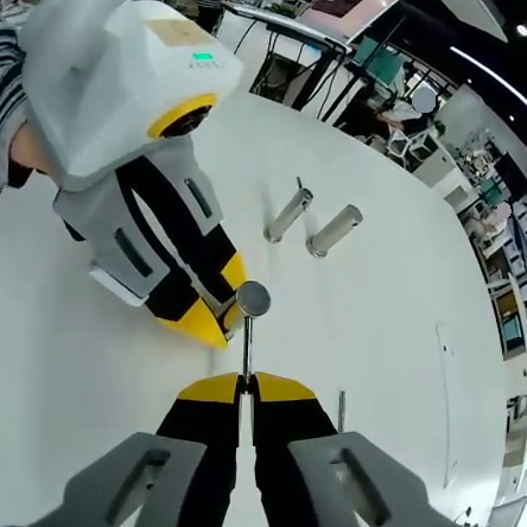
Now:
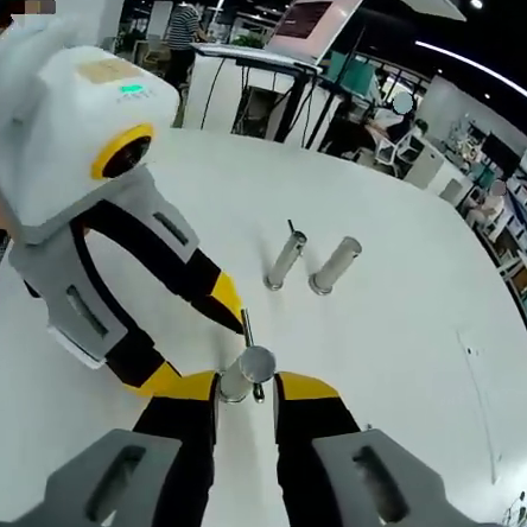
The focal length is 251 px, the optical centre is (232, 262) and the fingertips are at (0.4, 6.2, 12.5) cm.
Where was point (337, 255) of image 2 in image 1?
[337, 221]
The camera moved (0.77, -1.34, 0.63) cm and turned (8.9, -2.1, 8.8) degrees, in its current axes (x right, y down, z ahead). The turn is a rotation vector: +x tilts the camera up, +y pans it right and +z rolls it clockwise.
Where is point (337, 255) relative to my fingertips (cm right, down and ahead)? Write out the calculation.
Match in image 1: (337, 221)
Lens distortion: too large to triangulate
Depth by eye ≈ 20.7 cm
Right of the camera ≈ 9.3 cm
Down from the camera ≈ -0.6 cm
Offset = (right, down, depth) - fingertips = (9.3, -0.6, 20.7) - (0.4, 6.2, 12.5) = (8.9, -6.8, 8.2) cm
Between the fingers? no
